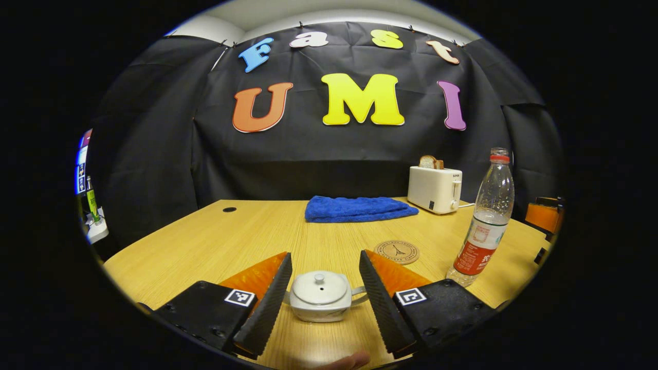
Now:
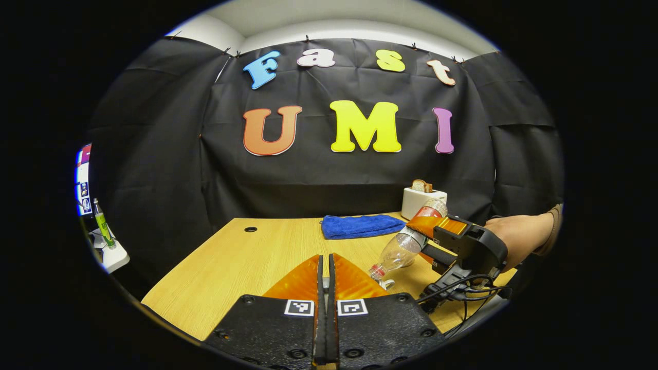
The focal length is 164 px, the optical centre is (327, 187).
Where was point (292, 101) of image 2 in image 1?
[284, 79]
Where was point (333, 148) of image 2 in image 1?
[325, 120]
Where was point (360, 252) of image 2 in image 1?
[344, 238]
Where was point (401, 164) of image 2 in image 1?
[405, 138]
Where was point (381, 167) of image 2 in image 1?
[381, 142]
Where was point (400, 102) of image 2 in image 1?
[400, 75]
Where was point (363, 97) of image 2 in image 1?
[358, 70]
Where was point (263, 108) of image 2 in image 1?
[254, 88]
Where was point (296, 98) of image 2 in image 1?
[287, 76]
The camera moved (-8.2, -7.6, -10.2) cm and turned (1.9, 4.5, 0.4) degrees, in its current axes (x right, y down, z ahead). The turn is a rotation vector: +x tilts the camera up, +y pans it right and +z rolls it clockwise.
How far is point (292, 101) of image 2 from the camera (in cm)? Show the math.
In image 1: (284, 79)
Lens distortion: too large to triangulate
Depth by eye ≈ 69.5 cm
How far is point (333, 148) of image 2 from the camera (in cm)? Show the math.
In image 1: (325, 120)
Lens distortion: too large to triangulate
Depth by eye ≈ 69.7 cm
